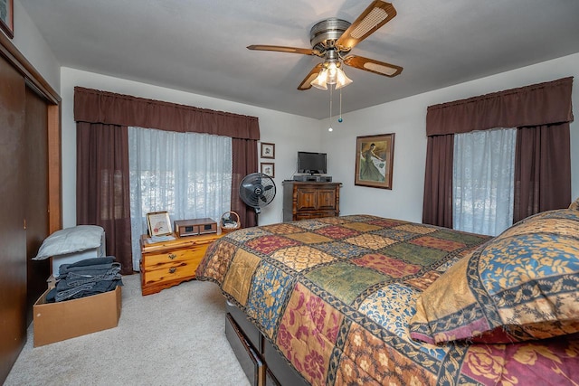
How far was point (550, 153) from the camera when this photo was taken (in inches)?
86.9

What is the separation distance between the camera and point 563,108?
2.11 metres

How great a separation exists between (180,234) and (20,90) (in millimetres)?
1715

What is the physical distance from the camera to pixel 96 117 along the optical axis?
2666 mm

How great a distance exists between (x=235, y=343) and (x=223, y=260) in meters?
0.56

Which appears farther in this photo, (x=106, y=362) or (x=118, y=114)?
(x=118, y=114)

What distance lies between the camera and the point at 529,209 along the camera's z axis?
91.0 inches

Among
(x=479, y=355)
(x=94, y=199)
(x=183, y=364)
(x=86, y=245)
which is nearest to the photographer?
(x=479, y=355)

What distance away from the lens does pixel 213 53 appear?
2252 millimetres

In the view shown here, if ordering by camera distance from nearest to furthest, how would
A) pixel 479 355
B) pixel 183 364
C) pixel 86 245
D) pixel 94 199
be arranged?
pixel 479 355 < pixel 183 364 < pixel 86 245 < pixel 94 199

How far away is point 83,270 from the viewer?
1.94 m

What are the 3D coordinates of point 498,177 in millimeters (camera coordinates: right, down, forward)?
(2190, -162, 2570)

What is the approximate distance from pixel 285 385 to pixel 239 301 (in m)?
0.46

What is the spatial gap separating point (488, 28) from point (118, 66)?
3331 mm

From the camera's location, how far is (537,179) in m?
2.27

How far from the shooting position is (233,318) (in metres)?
1.72

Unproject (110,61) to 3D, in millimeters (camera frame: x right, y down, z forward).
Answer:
(-1773, -1310, 2428)

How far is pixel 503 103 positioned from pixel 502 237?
2.39 m

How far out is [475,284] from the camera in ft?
2.00

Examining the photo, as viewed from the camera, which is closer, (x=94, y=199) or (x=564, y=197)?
(x=564, y=197)

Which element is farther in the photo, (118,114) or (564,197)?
(118,114)

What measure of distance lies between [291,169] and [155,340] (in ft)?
10.4

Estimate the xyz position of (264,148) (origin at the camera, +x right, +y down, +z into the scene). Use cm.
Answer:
(-41, -73, 404)
